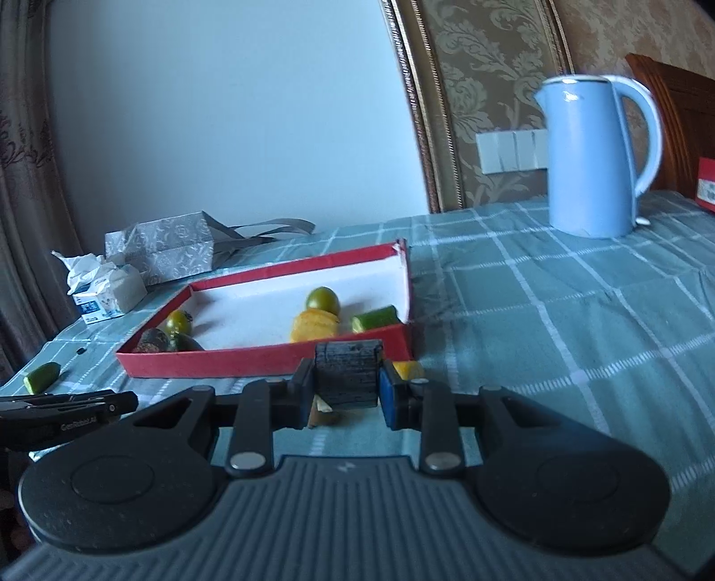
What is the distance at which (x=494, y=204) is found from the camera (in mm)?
614

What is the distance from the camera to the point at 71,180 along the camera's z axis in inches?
35.67

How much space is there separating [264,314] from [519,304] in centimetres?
27.9

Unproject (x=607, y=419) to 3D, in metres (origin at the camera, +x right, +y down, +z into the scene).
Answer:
(0.161, 0.083, 0.143)

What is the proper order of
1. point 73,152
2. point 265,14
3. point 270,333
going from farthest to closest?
point 73,152 → point 265,14 → point 270,333

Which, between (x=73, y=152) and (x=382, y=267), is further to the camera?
(x=73, y=152)

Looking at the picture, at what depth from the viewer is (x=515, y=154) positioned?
24.34 inches

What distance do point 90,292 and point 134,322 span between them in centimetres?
14.5

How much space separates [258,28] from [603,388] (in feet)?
3.132

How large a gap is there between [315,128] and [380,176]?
0.197 m

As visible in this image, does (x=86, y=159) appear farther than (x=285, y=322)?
Yes

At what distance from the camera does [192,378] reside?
29.2 centimetres

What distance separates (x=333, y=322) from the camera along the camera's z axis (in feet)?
0.973

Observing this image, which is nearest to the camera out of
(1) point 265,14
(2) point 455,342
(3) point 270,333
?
(2) point 455,342

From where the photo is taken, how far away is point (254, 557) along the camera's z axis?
0.034 meters

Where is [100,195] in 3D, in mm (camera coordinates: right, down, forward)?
(-866, -316, 916)

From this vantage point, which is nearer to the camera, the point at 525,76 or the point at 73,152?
the point at 525,76

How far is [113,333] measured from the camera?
446mm

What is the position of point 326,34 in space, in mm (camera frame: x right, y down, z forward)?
(-43, -598, 632)

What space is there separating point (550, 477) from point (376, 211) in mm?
782

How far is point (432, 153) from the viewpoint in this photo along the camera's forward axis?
646mm

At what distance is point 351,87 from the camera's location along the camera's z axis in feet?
2.238

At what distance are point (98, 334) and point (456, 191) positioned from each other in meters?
0.754
